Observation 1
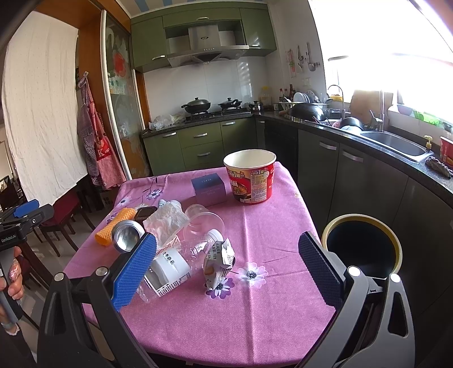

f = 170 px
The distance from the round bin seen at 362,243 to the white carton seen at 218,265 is 0.42 m.
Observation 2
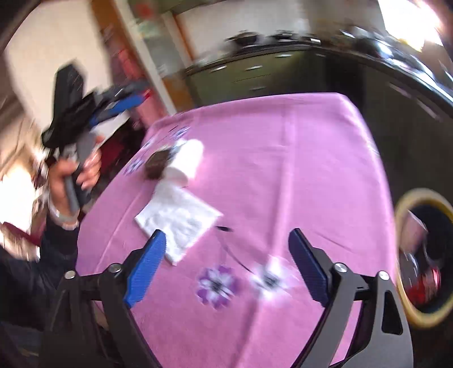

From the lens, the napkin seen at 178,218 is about 0.23 m away.
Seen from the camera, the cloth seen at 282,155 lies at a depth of 0.25 m.
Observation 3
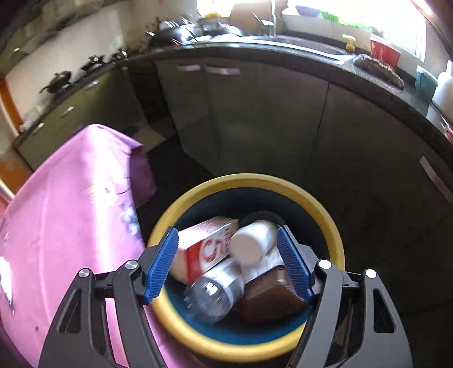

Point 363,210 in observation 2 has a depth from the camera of 0.15 m.
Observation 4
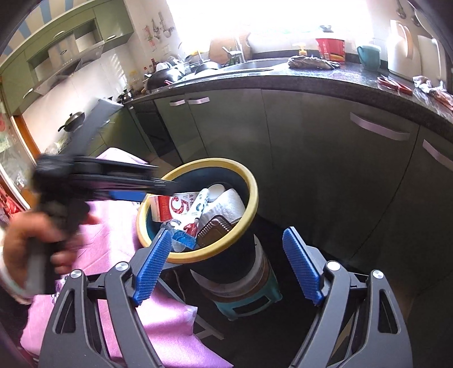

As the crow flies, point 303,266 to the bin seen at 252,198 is 0.18 m.
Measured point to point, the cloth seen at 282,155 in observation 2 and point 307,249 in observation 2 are 0.19 m apart.
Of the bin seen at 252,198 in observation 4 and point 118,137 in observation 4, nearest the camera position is the bin seen at 252,198 in observation 4.
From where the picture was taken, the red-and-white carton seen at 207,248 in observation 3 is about 0.20 m away.
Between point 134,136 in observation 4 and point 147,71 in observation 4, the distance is 0.77 m.
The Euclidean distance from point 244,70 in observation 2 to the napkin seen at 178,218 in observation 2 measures 1.63 m.
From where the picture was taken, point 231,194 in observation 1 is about 0.48 m away.
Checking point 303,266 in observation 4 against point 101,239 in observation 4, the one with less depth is point 303,266 in observation 4.
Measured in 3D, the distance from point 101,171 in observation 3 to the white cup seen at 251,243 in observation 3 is 0.25 m.
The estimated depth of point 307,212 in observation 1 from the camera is 0.37 m.
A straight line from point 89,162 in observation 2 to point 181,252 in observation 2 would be 0.18 m long.
